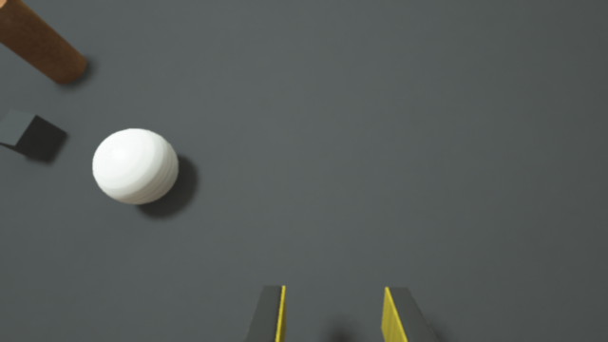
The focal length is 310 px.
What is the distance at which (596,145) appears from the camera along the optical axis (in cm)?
18.5

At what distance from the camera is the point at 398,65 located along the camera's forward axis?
230 mm

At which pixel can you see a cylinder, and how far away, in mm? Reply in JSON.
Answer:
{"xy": [38, 43], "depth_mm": 245}

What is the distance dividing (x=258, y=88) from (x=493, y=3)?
0.194 meters

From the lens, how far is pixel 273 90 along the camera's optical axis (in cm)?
23.9

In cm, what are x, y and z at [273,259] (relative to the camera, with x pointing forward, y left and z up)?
(18.8, 1.9, -5.4)

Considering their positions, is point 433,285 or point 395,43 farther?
point 395,43

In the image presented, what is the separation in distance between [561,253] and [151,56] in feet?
1.088

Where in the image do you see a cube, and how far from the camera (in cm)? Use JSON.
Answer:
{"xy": [29, 135], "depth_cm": 23.1}

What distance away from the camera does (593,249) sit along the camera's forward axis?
16.4cm

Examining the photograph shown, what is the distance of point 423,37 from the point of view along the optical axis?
237 millimetres

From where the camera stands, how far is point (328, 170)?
0.675 feet

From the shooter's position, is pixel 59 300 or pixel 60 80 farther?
pixel 60 80

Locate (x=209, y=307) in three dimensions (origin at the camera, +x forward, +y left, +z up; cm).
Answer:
(18.3, 5.6, -8.1)

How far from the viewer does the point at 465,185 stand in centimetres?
18.7

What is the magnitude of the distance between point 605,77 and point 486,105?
0.251 ft

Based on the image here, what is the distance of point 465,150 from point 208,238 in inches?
6.87

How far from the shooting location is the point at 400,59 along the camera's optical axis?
23.2 centimetres

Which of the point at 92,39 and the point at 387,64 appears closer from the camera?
the point at 387,64

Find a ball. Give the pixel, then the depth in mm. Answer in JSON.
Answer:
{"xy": [135, 166], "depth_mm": 179}
